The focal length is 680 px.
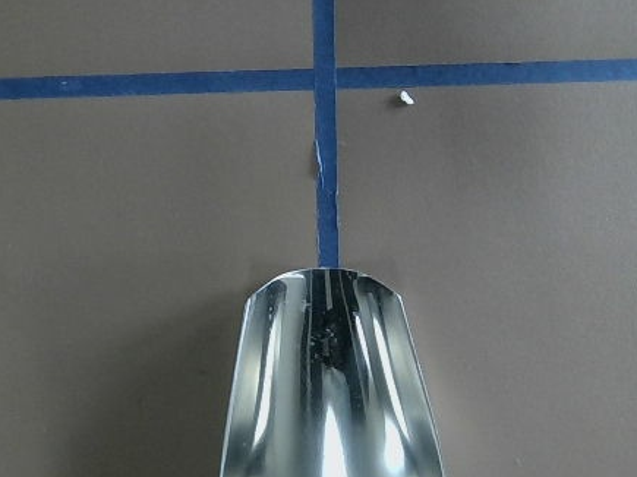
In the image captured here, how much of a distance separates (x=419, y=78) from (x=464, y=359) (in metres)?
0.135

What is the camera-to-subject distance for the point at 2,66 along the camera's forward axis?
0.327 metres

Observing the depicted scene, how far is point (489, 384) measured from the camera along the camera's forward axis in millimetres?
321

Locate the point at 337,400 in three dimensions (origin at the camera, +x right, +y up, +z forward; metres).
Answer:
(0.009, -0.072, 0.299)

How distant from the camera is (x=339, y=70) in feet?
1.060

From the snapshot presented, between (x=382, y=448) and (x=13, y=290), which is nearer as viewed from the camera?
(x=382, y=448)

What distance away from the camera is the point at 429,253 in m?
0.321

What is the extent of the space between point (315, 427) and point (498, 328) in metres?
0.100

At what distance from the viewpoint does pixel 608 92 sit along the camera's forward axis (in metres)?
0.320

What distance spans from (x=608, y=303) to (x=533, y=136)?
3.42 inches

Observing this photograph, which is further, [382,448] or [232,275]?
[232,275]

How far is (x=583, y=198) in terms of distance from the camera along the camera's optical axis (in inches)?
12.59

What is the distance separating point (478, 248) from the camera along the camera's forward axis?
32.1 cm

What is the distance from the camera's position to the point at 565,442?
31.9cm

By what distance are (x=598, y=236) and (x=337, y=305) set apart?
0.420 ft

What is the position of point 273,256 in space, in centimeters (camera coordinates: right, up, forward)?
(-2.2, -0.9, 32.3)

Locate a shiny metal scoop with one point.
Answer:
[333, 468]
